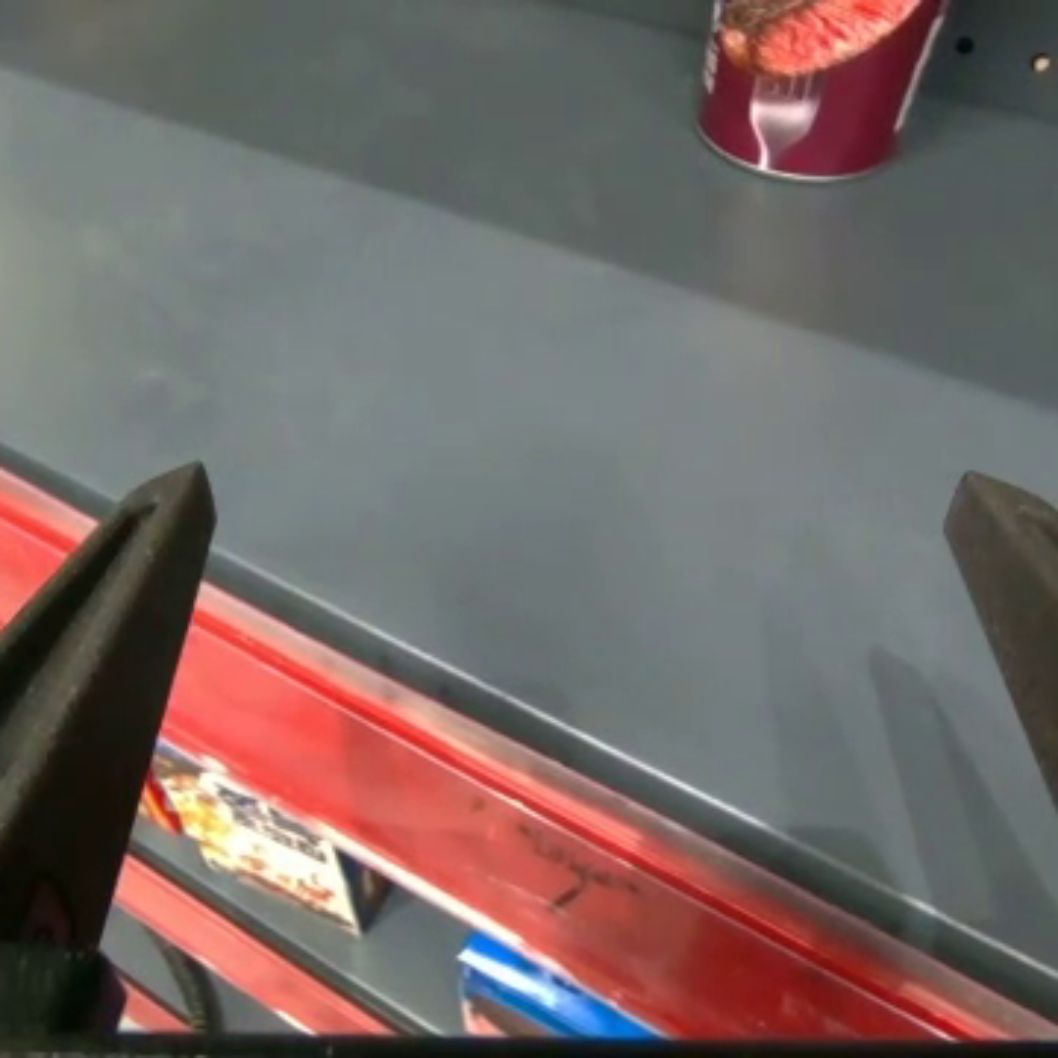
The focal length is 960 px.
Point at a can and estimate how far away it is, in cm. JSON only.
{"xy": [812, 60], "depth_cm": 32.0}
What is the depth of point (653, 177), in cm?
32.2
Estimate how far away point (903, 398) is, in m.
0.255
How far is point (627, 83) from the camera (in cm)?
36.4
